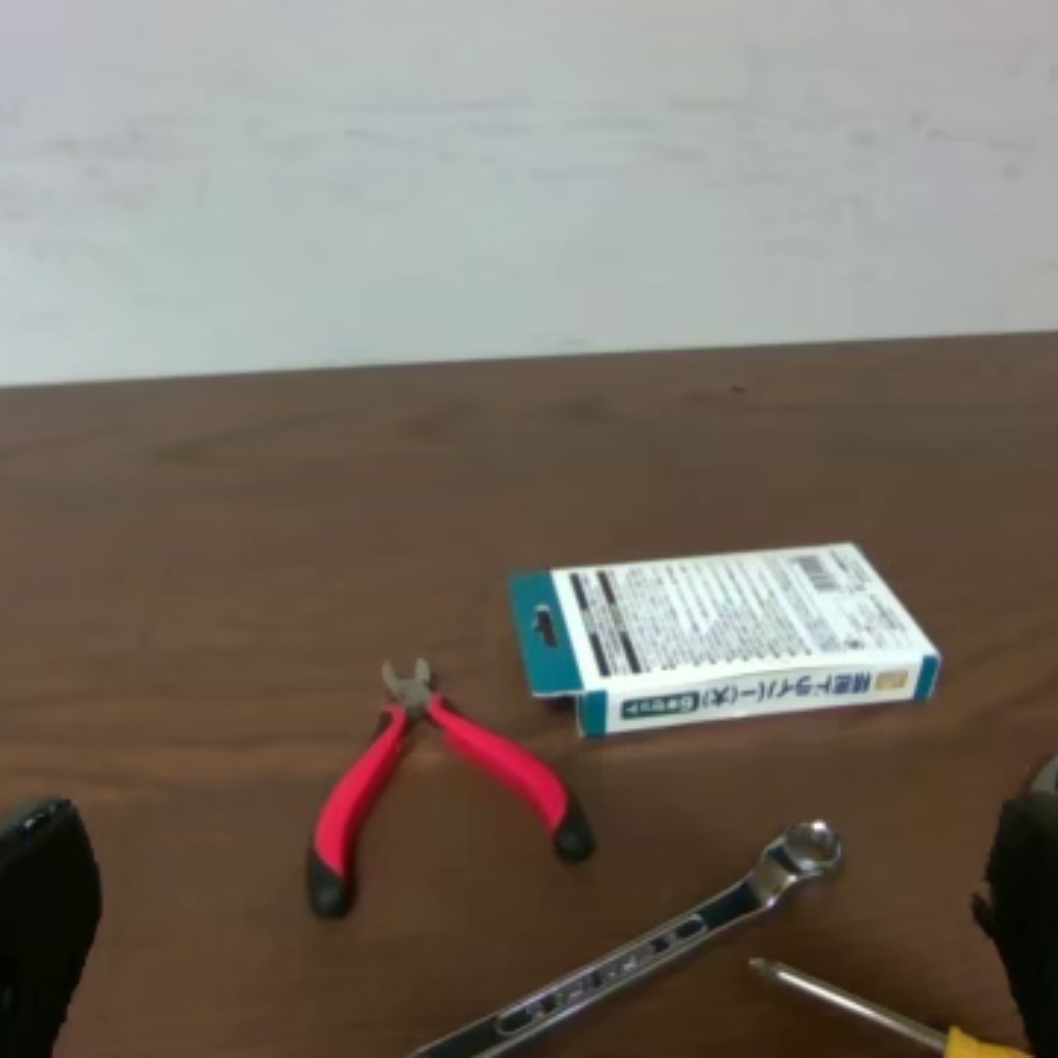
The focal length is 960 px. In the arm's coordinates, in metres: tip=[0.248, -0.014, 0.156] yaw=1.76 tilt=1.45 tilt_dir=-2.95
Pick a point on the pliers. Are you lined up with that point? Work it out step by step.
Pliers: pixel (504, 762)
Going straight down, the gripper lands: below the picture
Error right in the picture ≈ -0.012 m
Error up in the picture ≈ 0.165 m
Picture right, in the arm's axes = (cos(yaw), sin(yaw)) = (cos(1.76), sin(1.76)) = (-0.188, 0.982)
Picture up, in the arm's axes = (-sin(yaw), cos(yaw)) = (-0.982, -0.188)
Move = error right × picture right + error up × picture up = -0.012 × (-0.188, 0.982) + 0.165 × (-0.982, -0.188) = (-0.160, -0.043) m
Target = tip + move = (0.248, -0.014) + (-0.160, -0.043) = (0.088, -0.057) m
Distance to move = √((-0.160)² + (-0.043)²) = 0.166 m
Lined up (within 0.02 m)? 0.166 ≥ 0.02, so no
